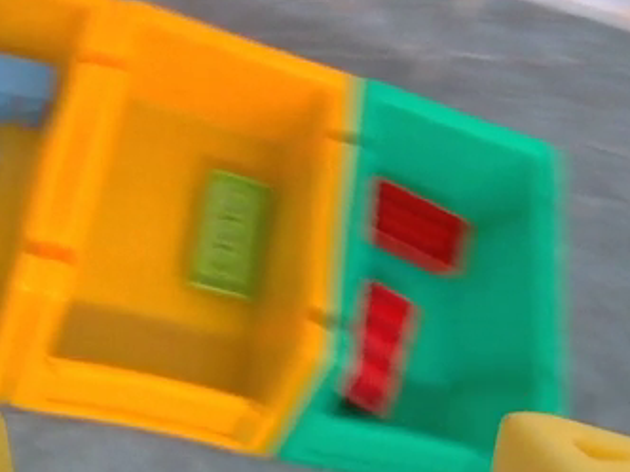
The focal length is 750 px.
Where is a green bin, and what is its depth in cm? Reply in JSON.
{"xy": [536, 283], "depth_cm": 37.1}
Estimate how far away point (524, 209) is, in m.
0.40
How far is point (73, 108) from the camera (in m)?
0.31
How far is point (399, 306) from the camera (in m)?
0.40
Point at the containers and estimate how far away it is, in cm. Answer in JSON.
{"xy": [50, 211], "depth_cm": 29.6}
